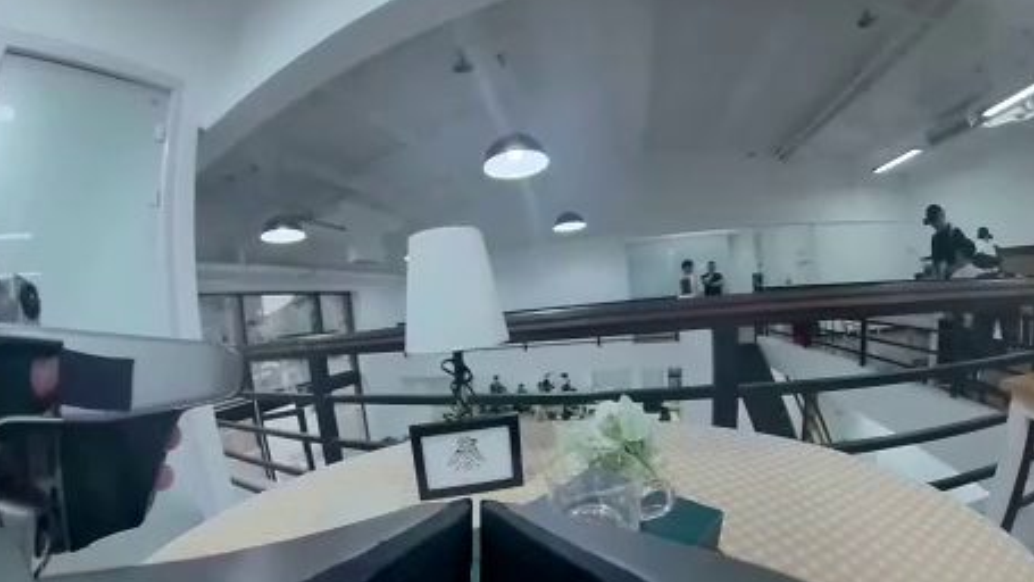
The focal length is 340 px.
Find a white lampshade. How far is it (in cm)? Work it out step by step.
Pixel: (451, 303)
Edges: (456, 228), (456, 348)
Size in the image = 348 − 228 = 120 px
Actual size ≈ 16.7 cm
Distance from the camera = focal length × actual size / size in the image = 340 × 16.7 / 120 = 47.3 cm
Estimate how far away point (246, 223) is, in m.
3.86
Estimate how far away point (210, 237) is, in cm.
370.1
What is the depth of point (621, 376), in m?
5.03
